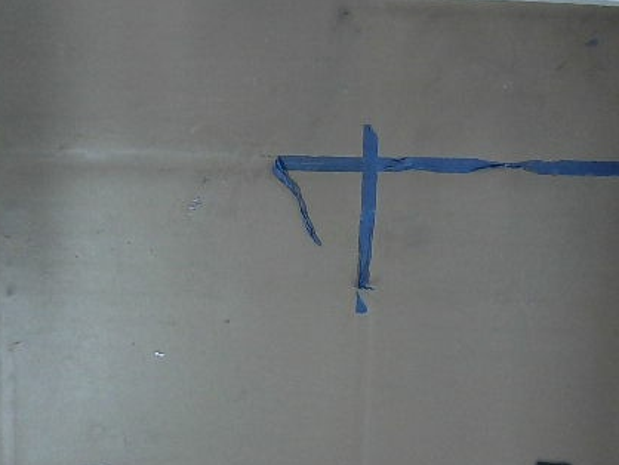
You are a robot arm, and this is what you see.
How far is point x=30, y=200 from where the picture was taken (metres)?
Roughly 0.457 metres.
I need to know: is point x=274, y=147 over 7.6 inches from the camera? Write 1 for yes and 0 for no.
1
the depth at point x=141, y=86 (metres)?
Approximately 0.453 metres.
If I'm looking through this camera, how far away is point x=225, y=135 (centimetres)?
It's about 45.9 centimetres away.
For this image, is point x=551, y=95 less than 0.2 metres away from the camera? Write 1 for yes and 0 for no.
0
